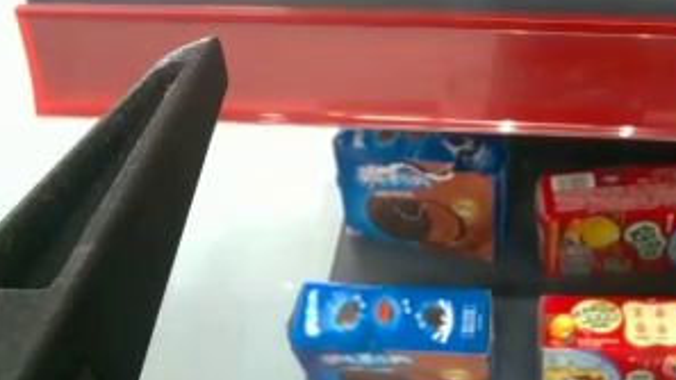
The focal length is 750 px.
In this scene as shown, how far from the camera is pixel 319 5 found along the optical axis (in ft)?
0.80

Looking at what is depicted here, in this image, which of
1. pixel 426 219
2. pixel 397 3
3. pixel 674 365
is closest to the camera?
pixel 397 3

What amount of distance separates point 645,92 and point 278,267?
1075mm

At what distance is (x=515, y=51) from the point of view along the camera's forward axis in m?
0.23

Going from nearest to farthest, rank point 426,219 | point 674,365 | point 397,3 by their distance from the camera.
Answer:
1. point 397,3
2. point 674,365
3. point 426,219

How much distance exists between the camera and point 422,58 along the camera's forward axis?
0.24m

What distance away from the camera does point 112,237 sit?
0.10 meters

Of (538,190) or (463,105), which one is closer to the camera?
(463,105)

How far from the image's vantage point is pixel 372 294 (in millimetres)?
518

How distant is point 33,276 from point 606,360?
1.494 ft

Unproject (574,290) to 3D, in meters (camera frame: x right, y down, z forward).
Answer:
(0.186, 0.079, 0.573)

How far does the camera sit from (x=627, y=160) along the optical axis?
0.55 meters

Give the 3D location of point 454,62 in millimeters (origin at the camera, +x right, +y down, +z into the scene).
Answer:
(38, -41, 235)

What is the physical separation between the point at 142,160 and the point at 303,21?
0.486ft

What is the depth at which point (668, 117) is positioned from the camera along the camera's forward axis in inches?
8.90

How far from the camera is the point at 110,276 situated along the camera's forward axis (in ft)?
0.31

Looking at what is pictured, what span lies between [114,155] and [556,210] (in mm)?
466

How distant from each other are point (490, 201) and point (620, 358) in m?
0.15

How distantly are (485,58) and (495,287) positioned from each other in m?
0.39

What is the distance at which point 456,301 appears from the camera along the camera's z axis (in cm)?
50.2

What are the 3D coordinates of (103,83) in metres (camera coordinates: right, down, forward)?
(-0.081, -0.038, 0.274)

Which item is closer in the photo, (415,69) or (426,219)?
(415,69)

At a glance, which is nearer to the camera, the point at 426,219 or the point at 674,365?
the point at 674,365
